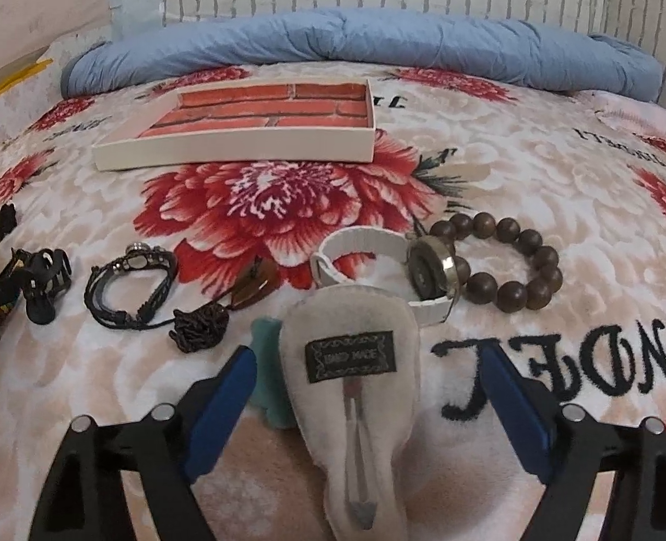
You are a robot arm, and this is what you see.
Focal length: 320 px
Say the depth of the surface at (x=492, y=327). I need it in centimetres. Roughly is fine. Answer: Roughly 16 cm from the viewpoint.
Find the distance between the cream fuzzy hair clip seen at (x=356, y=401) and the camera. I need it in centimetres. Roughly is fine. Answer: 11 cm or so.
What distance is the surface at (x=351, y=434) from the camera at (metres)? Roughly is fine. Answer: Depth: 0.11 m.
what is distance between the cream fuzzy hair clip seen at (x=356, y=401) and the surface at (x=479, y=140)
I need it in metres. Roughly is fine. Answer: approx 0.35 m
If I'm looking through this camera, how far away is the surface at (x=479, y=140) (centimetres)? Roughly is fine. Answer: Close to 34 cm.
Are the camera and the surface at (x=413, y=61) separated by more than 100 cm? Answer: no
